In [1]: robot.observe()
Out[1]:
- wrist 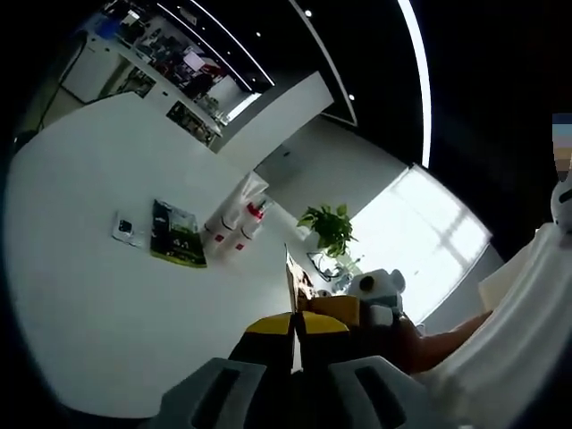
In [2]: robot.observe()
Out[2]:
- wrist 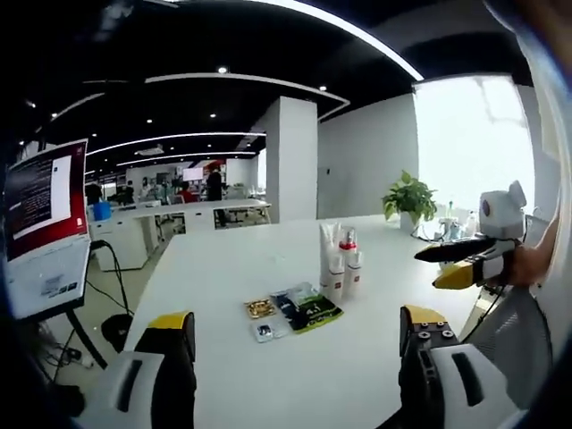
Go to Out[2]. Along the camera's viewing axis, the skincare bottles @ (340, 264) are 39 cm out.
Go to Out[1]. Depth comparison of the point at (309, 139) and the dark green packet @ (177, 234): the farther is the point at (309, 139).
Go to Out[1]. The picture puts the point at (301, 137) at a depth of 349 cm.
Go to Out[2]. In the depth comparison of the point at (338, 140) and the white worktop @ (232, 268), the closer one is the white worktop @ (232, 268).
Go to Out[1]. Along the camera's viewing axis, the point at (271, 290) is 46 cm out.
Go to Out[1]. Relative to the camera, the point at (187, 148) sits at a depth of 67 cm.
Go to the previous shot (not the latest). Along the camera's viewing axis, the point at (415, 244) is 208 cm out.
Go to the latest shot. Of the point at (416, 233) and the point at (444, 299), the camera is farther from the point at (416, 233).
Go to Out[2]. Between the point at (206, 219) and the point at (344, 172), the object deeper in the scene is the point at (344, 172).
